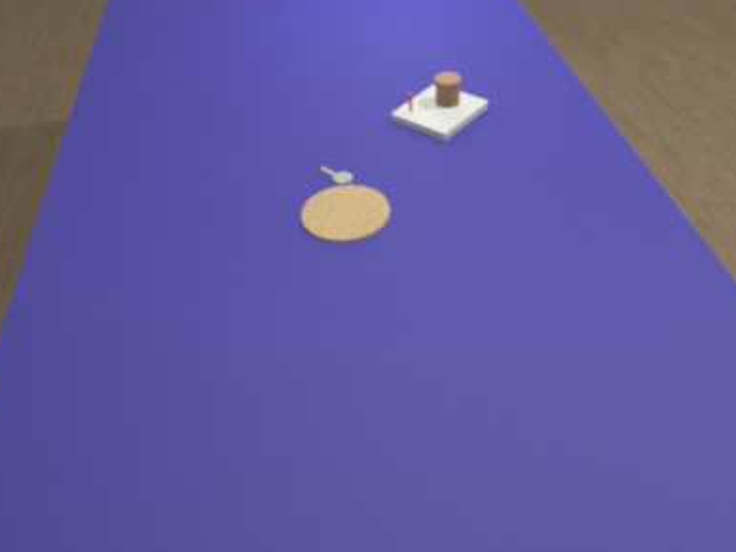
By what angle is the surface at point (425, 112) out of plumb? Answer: 89 degrees
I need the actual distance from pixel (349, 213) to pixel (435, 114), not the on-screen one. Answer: 218 millimeters
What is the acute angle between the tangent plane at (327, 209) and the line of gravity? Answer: 90 degrees
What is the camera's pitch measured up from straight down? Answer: 47 degrees
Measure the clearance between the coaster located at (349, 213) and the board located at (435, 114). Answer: 135 millimeters
